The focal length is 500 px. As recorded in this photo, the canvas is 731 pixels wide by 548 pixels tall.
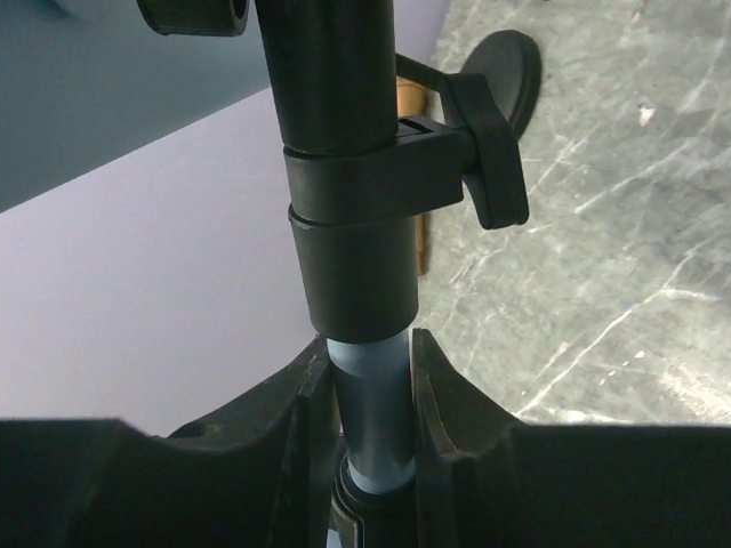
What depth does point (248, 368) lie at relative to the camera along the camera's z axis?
2.471 feet

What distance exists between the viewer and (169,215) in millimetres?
606

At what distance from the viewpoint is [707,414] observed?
0.22 metres

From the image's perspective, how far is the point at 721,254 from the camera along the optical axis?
223 millimetres

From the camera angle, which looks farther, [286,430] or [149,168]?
[149,168]

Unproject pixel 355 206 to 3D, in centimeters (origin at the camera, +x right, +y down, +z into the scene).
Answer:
(-0.2, -1.2, 8.9)

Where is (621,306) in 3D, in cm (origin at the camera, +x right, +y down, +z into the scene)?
(14.5, 1.8, 27.1)

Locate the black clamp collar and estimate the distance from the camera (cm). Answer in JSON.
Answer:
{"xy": [358, 194], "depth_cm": 8.8}

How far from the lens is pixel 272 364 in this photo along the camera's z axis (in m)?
0.76

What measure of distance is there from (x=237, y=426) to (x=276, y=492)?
0.01 m

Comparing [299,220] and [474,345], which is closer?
[299,220]

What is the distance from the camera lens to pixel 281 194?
24.72 inches

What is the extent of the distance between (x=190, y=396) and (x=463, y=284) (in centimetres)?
50.4

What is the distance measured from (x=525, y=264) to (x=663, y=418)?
0.14 metres

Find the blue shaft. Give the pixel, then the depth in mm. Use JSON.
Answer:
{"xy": [371, 400], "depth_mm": 114}

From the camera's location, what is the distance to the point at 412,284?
0.10m

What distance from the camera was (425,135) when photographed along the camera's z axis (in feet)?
0.30

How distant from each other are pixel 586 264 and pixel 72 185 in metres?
0.54

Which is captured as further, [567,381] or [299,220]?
[567,381]
